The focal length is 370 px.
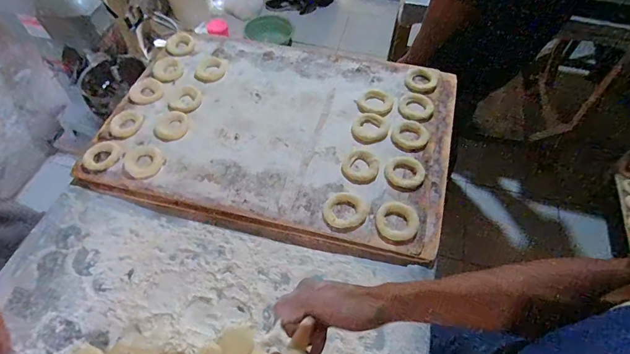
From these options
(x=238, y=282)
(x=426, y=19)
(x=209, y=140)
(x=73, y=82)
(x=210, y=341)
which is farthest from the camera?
(x=73, y=82)

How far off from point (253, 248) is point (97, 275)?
0.23 meters

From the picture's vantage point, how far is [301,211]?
580 mm

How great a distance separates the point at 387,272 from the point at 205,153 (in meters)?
0.37

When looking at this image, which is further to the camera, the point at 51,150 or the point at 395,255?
the point at 51,150

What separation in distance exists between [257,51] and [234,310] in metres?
0.55

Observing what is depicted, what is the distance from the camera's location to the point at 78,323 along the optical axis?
51.6 centimetres

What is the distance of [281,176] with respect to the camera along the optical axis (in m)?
0.62

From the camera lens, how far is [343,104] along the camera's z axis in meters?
0.71

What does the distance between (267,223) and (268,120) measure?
204 mm

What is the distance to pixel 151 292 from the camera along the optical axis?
53.8cm

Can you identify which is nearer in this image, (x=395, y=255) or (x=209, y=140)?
(x=395, y=255)

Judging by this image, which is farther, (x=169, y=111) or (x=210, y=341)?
(x=169, y=111)

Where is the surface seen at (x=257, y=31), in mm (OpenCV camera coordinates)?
(-334, -848, 2161)

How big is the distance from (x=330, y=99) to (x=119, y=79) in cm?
137.2

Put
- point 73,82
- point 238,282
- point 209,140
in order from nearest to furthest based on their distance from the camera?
point 238,282 → point 209,140 → point 73,82

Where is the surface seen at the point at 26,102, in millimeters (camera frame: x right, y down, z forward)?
(-1287, -333, 1654)

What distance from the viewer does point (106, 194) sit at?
2.053ft

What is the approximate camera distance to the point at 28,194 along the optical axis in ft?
5.46

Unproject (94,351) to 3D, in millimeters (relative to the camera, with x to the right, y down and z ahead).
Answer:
(-295, 235, 497)

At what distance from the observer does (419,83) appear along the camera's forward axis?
0.73 m

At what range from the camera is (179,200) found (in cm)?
60.6

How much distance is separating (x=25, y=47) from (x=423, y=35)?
1655 millimetres
